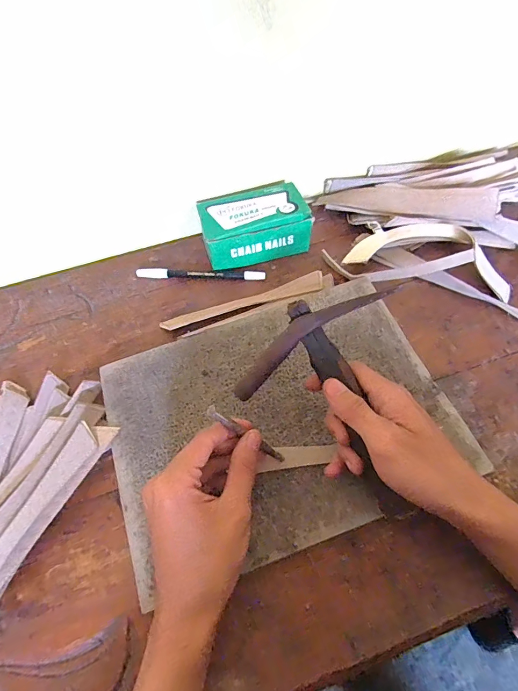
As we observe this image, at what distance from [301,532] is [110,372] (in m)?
0.226

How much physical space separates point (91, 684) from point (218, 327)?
11.61 inches

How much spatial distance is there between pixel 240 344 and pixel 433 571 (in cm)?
24.7

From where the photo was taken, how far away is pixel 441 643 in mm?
589

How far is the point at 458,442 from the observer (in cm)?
32.4

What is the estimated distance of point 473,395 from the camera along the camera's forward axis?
14.30 inches

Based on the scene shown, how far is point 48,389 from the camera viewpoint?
14.36 inches

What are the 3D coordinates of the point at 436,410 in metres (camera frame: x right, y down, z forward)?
(0.157, 0.057, 0.339)

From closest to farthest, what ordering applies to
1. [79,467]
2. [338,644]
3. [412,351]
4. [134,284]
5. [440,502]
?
[440,502] → [338,644] → [79,467] → [412,351] → [134,284]

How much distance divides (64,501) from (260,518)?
0.163 m

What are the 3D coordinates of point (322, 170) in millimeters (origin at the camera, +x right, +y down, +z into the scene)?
(138, -385, 838)

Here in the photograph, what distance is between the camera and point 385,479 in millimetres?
258

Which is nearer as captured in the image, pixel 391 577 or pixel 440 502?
pixel 440 502

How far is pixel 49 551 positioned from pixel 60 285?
0.285m

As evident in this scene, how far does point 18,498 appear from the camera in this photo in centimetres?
30.8

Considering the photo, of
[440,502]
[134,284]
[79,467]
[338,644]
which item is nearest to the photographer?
[440,502]

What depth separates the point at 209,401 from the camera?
35.3cm

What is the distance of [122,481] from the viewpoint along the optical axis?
319 mm

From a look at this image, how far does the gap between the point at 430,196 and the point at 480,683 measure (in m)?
0.697

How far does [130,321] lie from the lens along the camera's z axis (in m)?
0.421

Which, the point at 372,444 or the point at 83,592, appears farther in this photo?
the point at 83,592

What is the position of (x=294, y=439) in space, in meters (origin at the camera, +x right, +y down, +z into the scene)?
(0.031, 0.082, 0.333)

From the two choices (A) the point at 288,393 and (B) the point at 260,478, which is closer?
(B) the point at 260,478
